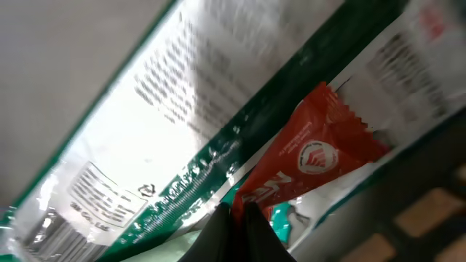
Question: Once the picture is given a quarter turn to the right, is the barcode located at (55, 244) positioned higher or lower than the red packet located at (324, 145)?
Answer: Higher

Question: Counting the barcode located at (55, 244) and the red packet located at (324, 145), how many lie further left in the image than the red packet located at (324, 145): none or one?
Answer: One

